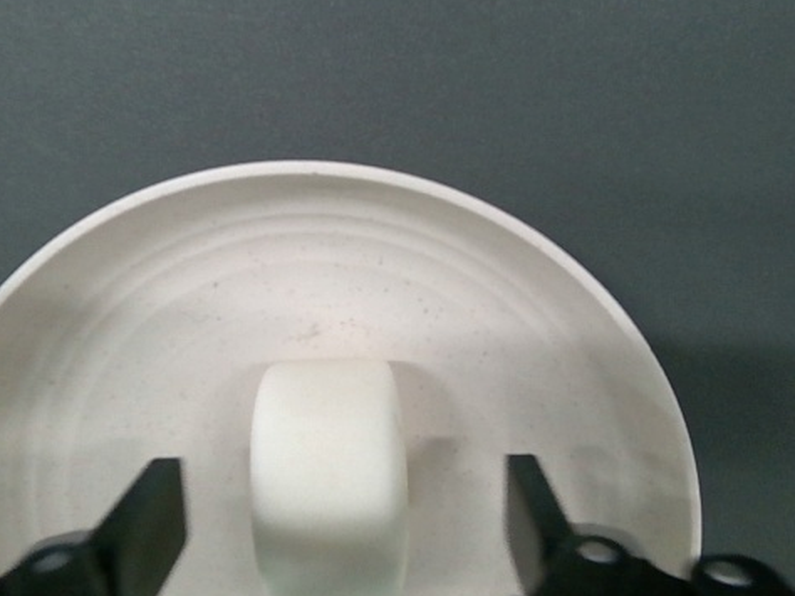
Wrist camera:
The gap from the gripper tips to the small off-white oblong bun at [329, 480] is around 0.023 m.
